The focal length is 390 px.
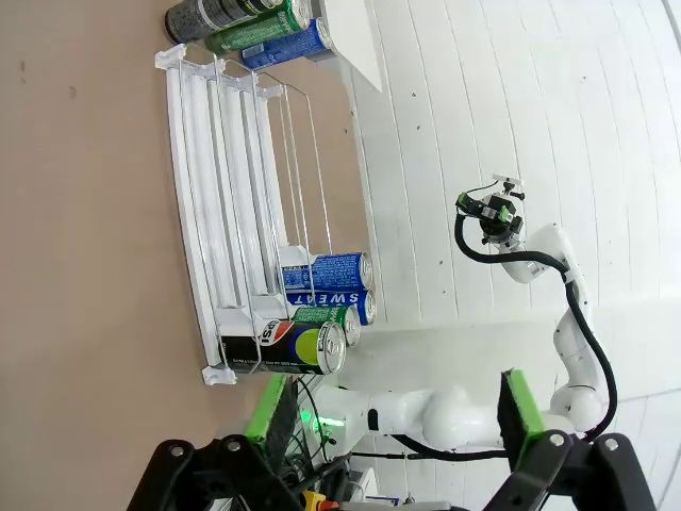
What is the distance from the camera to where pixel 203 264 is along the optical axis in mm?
410

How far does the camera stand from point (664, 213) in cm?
149.0

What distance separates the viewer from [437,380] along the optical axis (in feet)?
6.594

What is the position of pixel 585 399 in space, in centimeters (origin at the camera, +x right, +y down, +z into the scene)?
(55.7, 31.5, 71.3)

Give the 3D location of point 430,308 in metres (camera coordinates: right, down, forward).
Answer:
(0.473, 0.248, 1.971)

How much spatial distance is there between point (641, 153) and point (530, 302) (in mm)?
996

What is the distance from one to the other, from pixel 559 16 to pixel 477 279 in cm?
149.5

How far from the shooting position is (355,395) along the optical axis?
950 millimetres

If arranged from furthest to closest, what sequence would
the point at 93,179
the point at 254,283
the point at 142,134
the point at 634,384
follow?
the point at 634,384, the point at 254,283, the point at 142,134, the point at 93,179

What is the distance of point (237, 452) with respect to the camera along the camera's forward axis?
0.095 metres

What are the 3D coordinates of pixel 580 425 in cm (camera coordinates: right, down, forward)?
(54.7, 37.4, 70.3)

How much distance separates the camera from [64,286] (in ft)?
0.835

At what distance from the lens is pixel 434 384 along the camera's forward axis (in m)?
2.019

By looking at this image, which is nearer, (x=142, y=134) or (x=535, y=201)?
(x=142, y=134)

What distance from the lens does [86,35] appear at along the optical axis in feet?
0.859

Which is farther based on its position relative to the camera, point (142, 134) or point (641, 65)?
point (641, 65)

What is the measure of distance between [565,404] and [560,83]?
1586mm

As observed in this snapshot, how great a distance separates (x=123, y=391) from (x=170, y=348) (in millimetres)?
73

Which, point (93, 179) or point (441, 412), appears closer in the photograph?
point (93, 179)

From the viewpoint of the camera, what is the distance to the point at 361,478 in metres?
1.121

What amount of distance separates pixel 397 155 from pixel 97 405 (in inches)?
72.26

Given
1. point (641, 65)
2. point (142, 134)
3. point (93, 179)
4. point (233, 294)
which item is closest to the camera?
point (93, 179)

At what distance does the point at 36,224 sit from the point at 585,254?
6.719 ft
